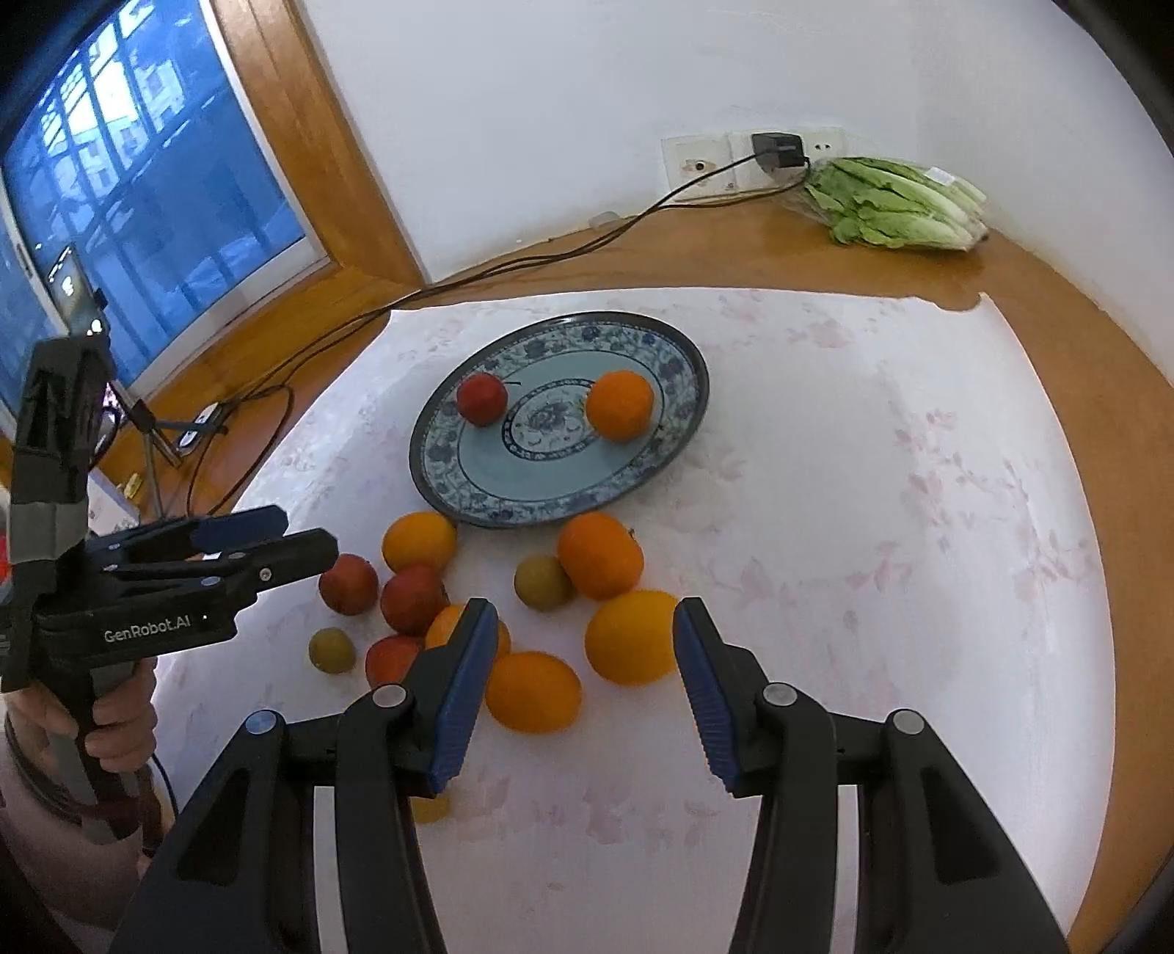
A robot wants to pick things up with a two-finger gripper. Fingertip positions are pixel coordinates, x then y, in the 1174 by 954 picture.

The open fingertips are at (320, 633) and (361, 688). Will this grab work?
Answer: Yes

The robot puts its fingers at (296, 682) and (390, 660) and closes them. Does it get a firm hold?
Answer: No

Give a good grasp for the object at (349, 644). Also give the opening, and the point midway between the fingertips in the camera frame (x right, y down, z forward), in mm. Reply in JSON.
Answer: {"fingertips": [[308, 663], [376, 645]], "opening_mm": 48, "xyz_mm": [-126, 82, 194]}

